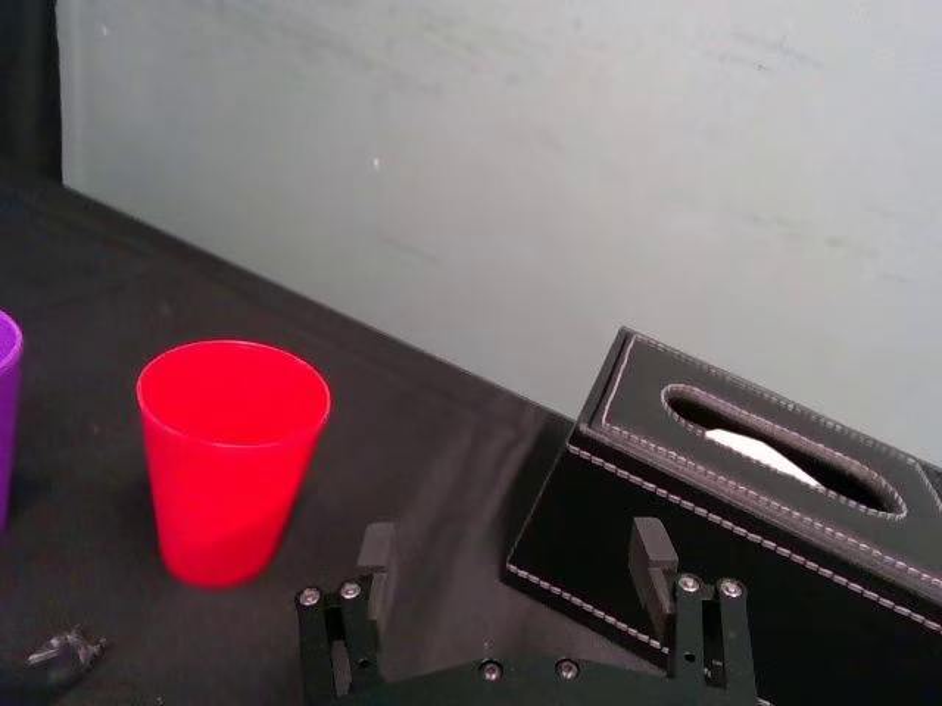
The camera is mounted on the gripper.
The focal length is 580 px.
[INFO] spatial distance the box at x=738, y=508 to the red cup at x=234, y=459 (centimetres): 18
[INFO] object width the red cup (centimetres): 6
[INFO] the red cup length (centimetres): 9
[INFO] the box vs the red cup closest: red cup
